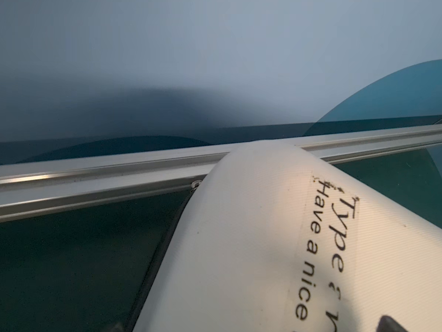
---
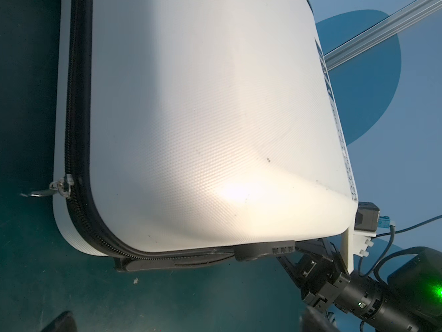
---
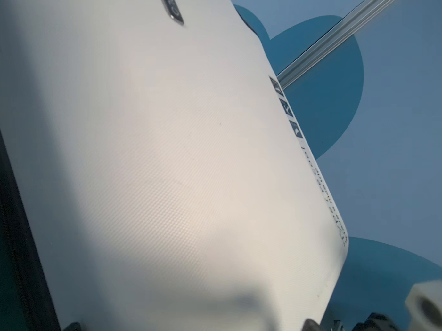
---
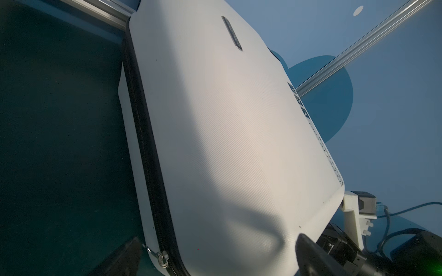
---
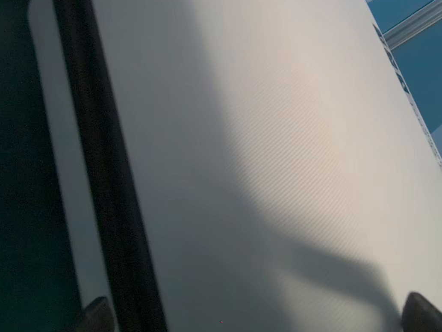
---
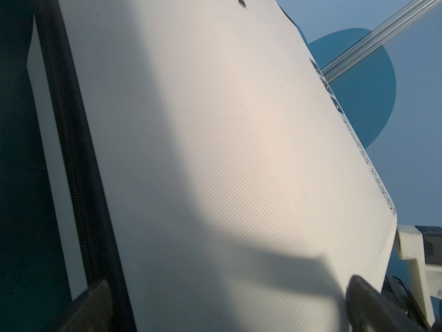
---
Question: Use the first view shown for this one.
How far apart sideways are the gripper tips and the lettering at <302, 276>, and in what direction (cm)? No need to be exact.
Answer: 2cm right

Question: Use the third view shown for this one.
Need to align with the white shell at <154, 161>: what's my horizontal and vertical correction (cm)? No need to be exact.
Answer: 2cm left / 6cm up

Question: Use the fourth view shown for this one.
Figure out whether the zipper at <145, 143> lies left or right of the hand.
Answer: left

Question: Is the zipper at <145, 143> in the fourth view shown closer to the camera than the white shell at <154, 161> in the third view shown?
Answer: no

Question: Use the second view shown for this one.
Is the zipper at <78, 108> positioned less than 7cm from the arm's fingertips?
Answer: no

